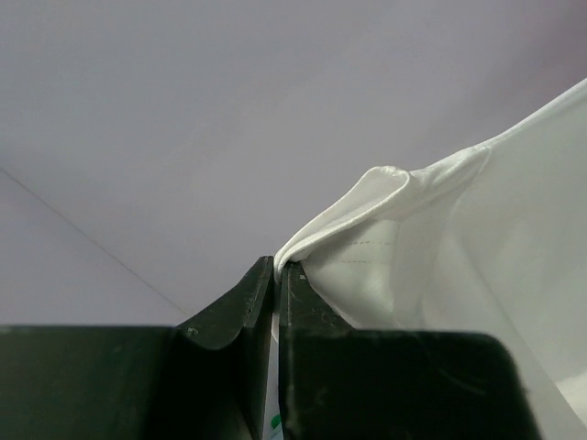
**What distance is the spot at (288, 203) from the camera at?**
The camera sees the spot at (288, 203) at a depth of 78.5 cm.

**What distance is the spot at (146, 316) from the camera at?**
The camera sees the spot at (146, 316) at a depth of 68.0 cm.

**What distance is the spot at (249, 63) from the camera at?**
The camera sees the spot at (249, 63) at a depth of 67.1 cm.

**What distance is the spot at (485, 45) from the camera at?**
The camera sees the spot at (485, 45) at a depth of 75.6 cm.

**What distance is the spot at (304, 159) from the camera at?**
The camera sees the spot at (304, 159) at a depth of 75.9 cm.

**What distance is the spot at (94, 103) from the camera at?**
The camera sees the spot at (94, 103) at a depth of 63.2 cm.

